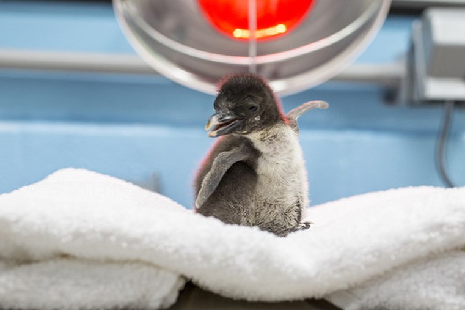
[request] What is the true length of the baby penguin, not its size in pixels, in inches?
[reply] 4.9 inches.
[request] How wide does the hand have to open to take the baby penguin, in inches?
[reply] 3.2 inches.
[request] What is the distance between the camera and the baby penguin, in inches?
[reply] 25.1 inches.
